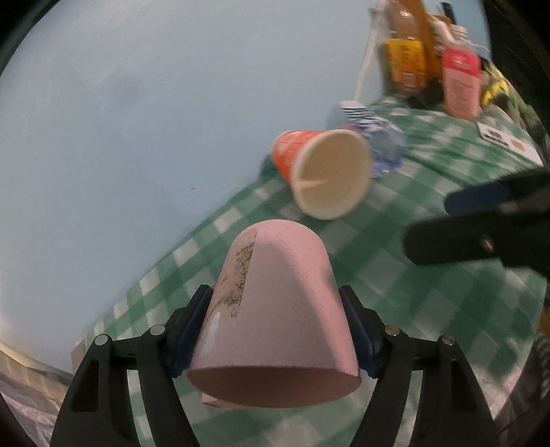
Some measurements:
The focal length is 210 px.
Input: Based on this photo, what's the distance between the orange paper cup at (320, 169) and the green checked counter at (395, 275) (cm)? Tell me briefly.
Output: Just about 13.9cm.
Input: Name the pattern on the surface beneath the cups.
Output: Green and white checks
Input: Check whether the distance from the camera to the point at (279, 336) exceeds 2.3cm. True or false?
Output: True
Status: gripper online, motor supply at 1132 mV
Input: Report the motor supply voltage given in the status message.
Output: 1132 mV
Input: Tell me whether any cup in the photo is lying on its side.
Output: Yes, one is.
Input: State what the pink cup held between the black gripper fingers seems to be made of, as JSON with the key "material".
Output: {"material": "paper"}
